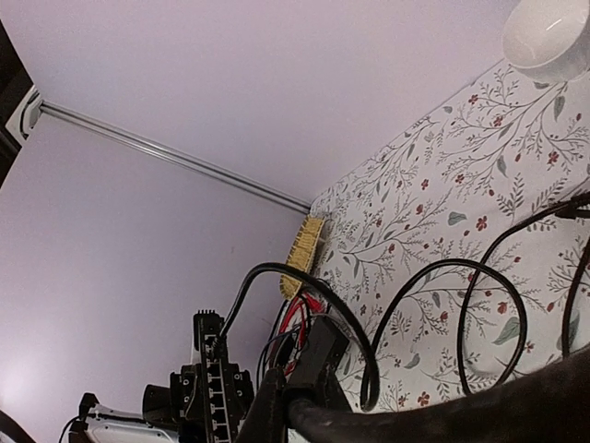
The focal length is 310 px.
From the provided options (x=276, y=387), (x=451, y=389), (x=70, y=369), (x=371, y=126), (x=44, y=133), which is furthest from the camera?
(x=44, y=133)

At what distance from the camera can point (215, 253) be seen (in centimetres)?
86.1

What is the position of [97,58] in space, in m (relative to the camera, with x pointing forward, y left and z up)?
(0.538, 0.444, 0.358)

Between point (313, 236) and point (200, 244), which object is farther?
point (200, 244)

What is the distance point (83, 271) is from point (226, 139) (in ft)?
1.742

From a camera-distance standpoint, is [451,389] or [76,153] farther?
[76,153]

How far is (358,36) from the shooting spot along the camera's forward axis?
15.26 inches

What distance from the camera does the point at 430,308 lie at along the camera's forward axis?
0.334 meters

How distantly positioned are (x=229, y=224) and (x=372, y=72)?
600 mm

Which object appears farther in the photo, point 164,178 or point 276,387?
point 164,178

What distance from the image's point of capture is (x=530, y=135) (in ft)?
0.870

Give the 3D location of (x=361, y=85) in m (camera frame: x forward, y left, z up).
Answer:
(0.478, -0.107, 0.221)

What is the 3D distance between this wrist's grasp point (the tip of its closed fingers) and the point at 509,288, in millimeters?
244

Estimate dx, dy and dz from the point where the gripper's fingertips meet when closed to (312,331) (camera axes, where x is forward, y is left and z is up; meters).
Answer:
(0.457, -0.029, -0.152)

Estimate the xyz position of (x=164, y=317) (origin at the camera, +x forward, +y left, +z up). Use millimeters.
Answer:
(769, 356, -261)

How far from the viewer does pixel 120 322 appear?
72.1cm

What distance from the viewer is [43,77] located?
0.620 metres

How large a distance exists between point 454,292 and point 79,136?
102.2 cm

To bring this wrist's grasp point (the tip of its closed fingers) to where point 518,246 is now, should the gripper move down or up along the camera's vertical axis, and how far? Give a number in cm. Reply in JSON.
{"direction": "up", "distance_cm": 2.7}

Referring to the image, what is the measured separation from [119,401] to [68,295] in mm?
318

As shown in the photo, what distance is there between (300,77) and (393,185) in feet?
0.805

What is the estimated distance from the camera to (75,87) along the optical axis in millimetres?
651

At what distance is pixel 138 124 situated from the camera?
0.775 metres

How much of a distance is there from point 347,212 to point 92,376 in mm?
792

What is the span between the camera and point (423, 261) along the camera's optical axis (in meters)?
0.381

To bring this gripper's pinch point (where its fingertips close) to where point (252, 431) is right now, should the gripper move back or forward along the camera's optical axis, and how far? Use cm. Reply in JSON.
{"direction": "back", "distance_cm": 3.4}

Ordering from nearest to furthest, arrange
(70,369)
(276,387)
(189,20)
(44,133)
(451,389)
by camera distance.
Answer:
(276,387) < (451,389) < (189,20) < (70,369) < (44,133)
